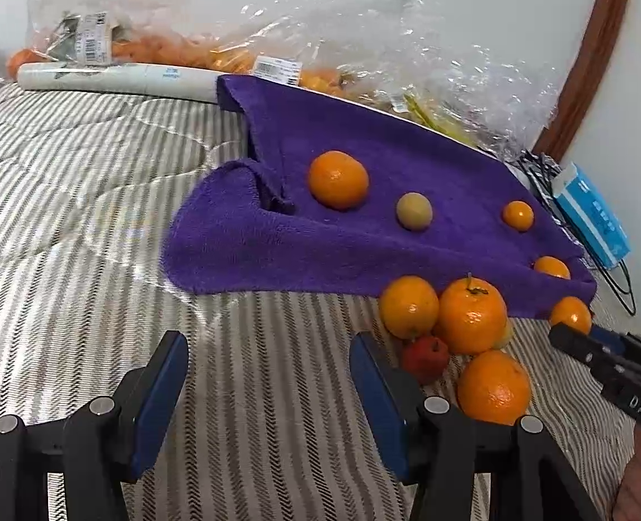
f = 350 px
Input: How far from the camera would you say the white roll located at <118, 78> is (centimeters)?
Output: 25.3 centimeters.
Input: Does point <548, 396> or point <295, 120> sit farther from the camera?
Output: Point <295, 120>.
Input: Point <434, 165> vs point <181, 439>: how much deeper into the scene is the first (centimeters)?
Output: 25.1 centimeters.
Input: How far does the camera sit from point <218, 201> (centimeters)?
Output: 15.2 centimeters.
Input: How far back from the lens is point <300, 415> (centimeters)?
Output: 13.3 centimeters.
